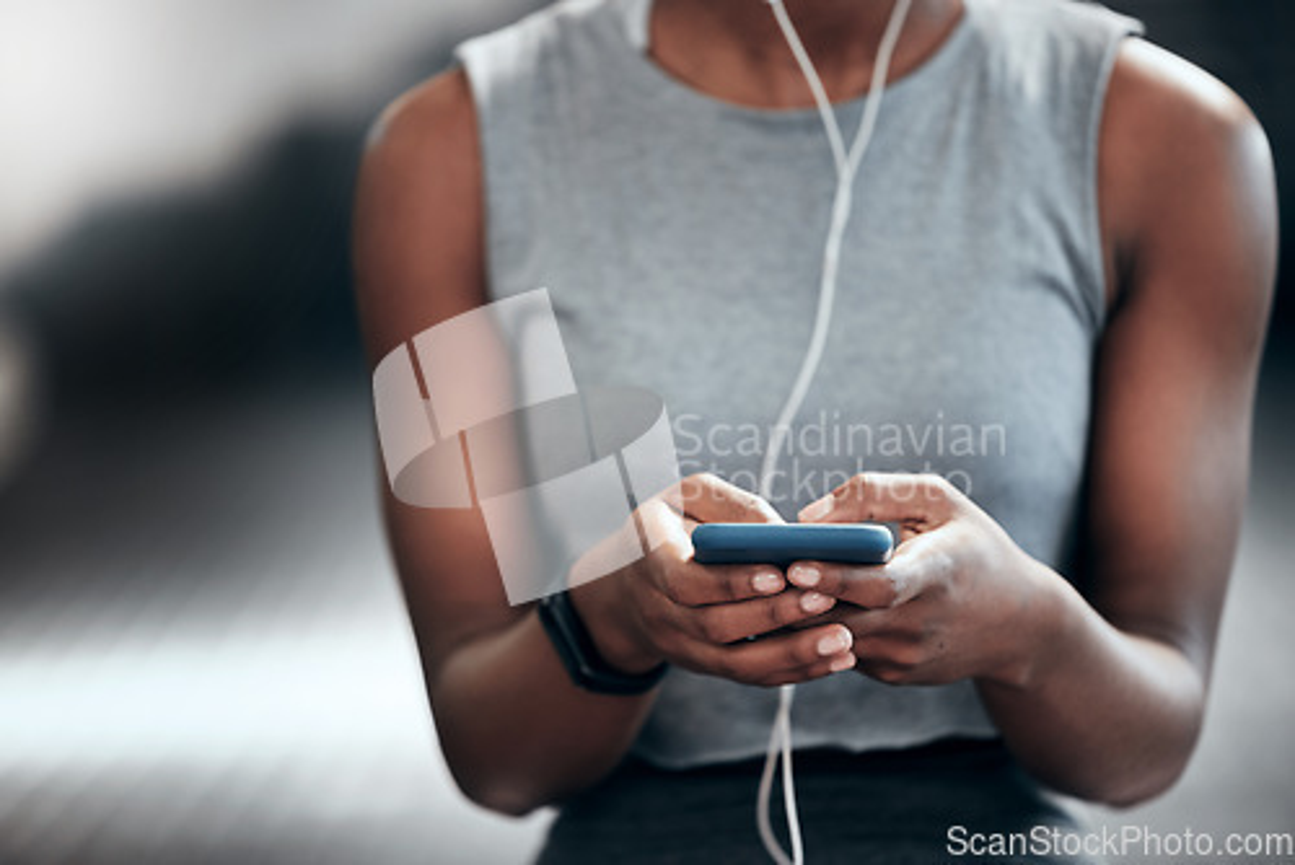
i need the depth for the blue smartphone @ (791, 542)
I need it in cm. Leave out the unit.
80.2
